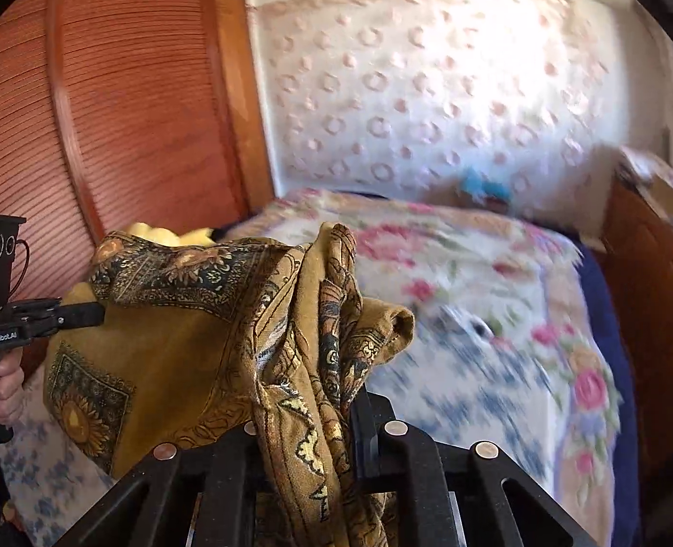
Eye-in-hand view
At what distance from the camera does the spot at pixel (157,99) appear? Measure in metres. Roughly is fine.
0.7

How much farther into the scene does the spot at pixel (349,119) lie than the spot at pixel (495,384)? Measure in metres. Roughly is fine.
1.2

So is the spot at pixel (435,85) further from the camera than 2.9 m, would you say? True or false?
False

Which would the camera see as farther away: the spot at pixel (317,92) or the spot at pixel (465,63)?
spot at pixel (317,92)

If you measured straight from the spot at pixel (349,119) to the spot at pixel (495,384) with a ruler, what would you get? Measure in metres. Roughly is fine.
1.7

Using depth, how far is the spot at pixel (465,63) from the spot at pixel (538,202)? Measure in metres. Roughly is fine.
0.9

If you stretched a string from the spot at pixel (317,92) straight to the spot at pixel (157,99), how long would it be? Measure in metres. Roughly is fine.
1.2

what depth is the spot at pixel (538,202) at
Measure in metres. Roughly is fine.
1.5

